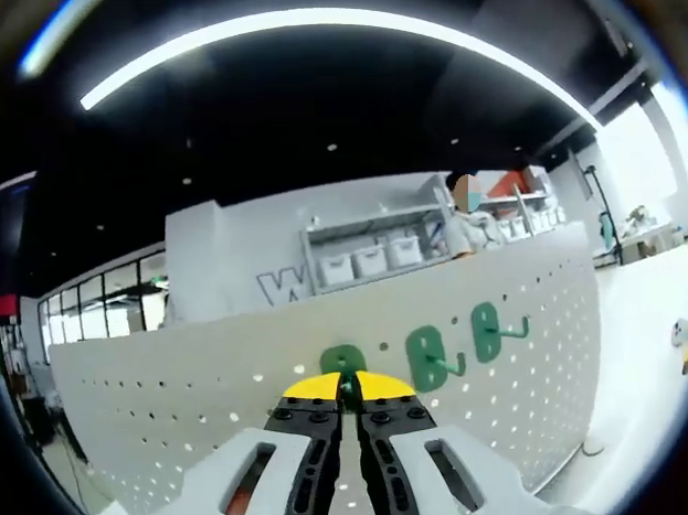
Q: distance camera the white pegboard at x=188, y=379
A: 112 mm
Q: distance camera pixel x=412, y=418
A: 60 mm
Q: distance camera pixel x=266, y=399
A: 117 mm
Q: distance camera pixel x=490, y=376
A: 134 mm
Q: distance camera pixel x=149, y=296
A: 2628 mm
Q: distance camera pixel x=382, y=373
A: 128 mm
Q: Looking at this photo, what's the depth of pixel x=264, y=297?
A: 2515 mm
